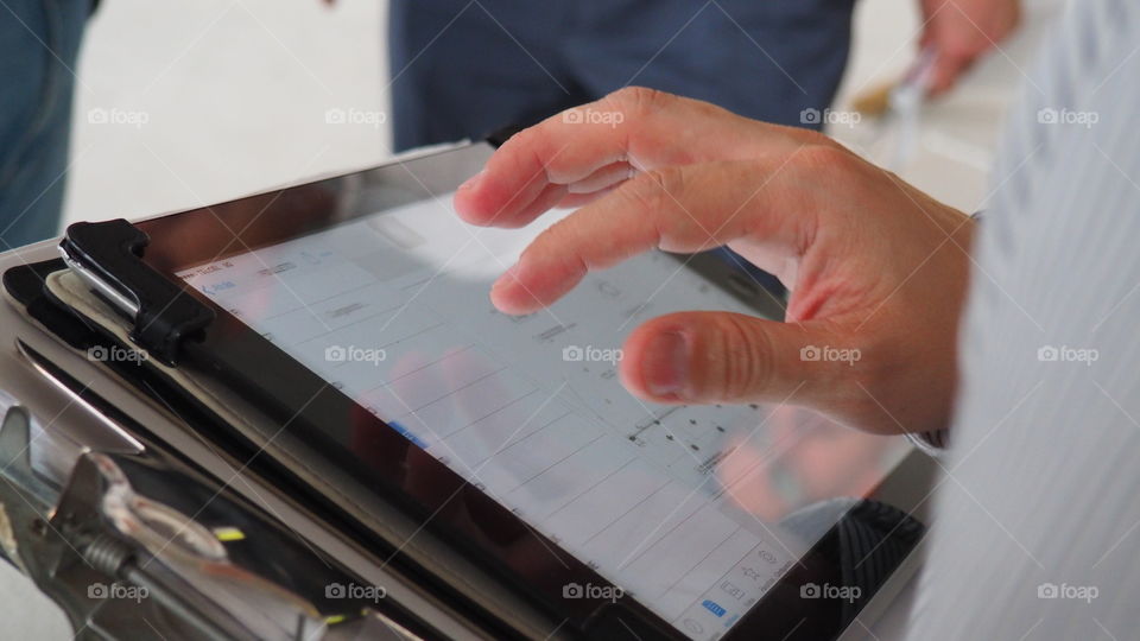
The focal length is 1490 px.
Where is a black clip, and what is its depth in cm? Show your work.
Pixel: (134, 285)
Opposite edges: (74, 223), (185, 337)
Size in pixels = sqrt((185 - 74)**2 + (337 - 223)**2) = 159 px
Physical size ~ 4.3 cm
Depth = focal length * physical size / size in pixels = 1490 * 4.3 / 159 = 40.3 cm
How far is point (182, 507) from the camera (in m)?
0.362
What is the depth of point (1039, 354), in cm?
25.7
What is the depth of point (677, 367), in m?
0.415
